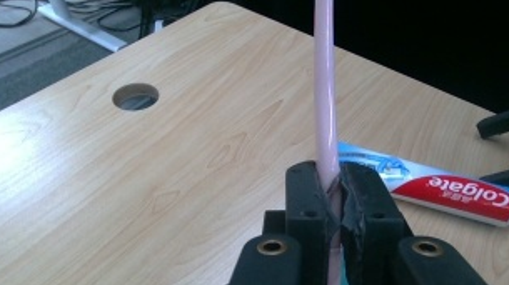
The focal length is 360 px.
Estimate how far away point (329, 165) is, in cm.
11.4
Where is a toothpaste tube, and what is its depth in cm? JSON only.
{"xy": [478, 200], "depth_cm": 32.9}
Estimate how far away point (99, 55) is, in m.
1.432
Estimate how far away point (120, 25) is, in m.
1.593
